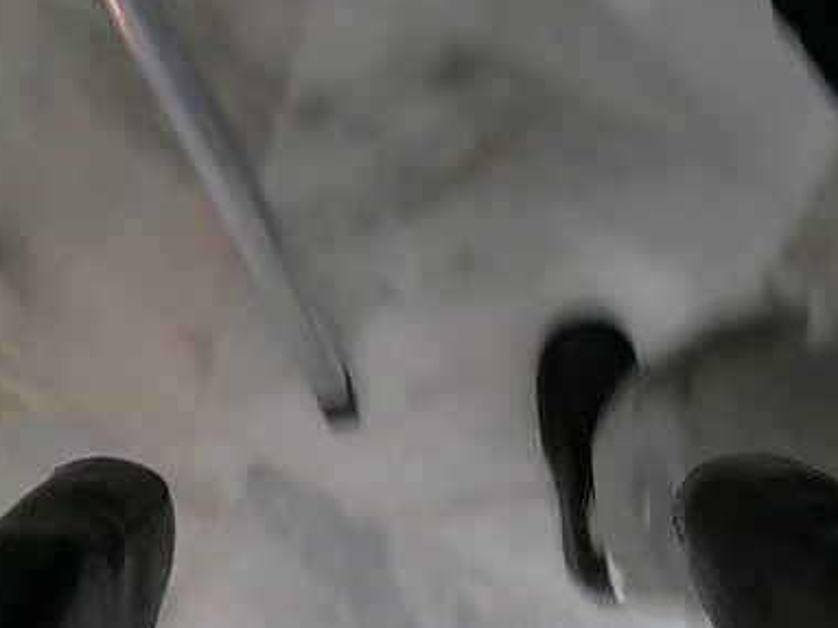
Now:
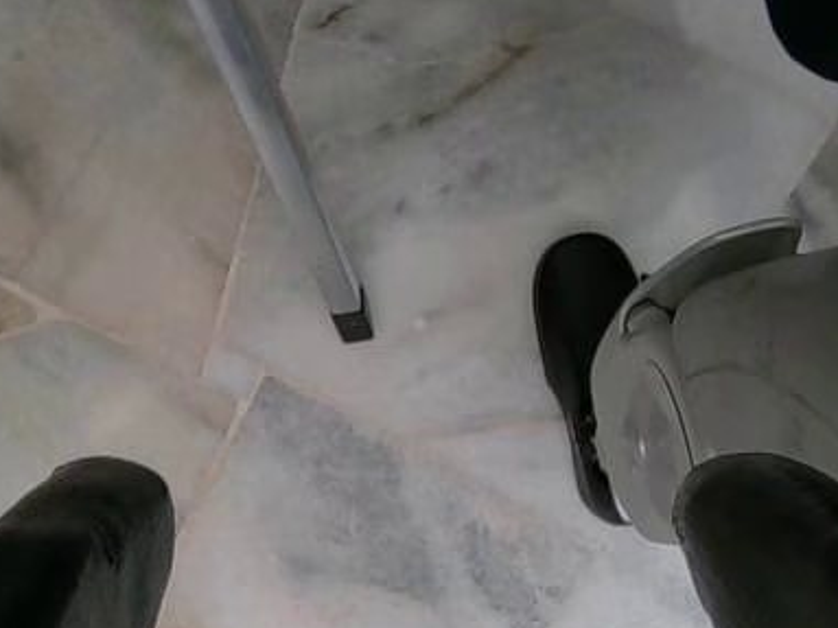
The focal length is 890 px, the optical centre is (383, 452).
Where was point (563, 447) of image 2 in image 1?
[554, 527]
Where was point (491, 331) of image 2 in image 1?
[476, 414]
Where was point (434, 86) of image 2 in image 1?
[414, 178]
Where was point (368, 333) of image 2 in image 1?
[355, 418]
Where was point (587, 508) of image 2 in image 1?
[578, 586]
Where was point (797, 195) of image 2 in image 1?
[769, 278]
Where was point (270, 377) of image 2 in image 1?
[258, 462]
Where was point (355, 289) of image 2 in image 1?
[340, 375]
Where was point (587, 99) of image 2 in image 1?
[563, 189]
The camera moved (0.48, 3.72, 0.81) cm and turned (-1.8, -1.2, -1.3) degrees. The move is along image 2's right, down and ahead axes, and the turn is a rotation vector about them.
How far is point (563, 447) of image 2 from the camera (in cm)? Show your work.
In image 1: (554, 527)
Lens distortion: small
Without the rotation = (554, 527) rotated by (1.8, 1.2, 1.3) degrees = (572, 503)
Parallax in y = 503 − 447 = 56 px
Pixels from centre = 503 − 452 = 51 px
Depth = (focal length × move down − pixels from centre × move ahead) ÷ parallax = (890 × 3.72 − 51 × 0.81) ÷ 56 = (3310.8 − 41.31) ÷ 56 = 3269.49 ÷ 56 = 58.4 cm
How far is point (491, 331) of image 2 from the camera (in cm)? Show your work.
In image 1: (476, 414)
Lens distortion: small
Without the rotation = (476, 414) rotated by (1.8, 1.2, 1.3) degrees = (496, 388)
Parallax in y = 388 − 331 = 57 px
Pixels from centre = 388 − 452 = -64 px
Depth = (focal length × move down − pixels from centre × move ahead) ÷ parallax = (890 × 3.72 − (-64) × 0.81) ÷ 57 = (3310.8 − (-51.84)) ÷ 57 = 3362.64 ÷ 57 = 59.0 cm
